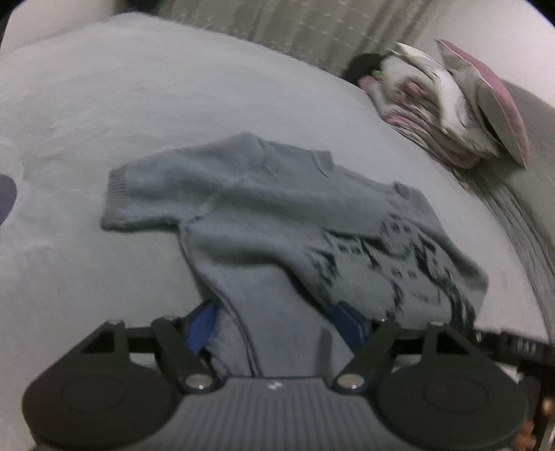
**Question:** What is the depth value of the point at (300, 111)? (in inches) Format: JSON
**Answer:** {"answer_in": 19.6}

**Question:** i need the depth for the pale bed sheet at (86, 115)
(in inches) Format: JSON
**Answer:** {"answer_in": 9.5}

**Question:** So how far away from us is the point at (125, 227) in this picture? (in inches) Format: JSON
**Answer:** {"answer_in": 6.9}

**Question:** how far away is the point at (177, 131) from the pale bed sheet at (86, 115)
(in inches) Format: JSON
**Answer:** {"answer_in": 5.2}

**Question:** Estimate depth: the grey-blue knit sweater at (260, 207). (in inches) Format: JSON
**Answer:** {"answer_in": 8.9}

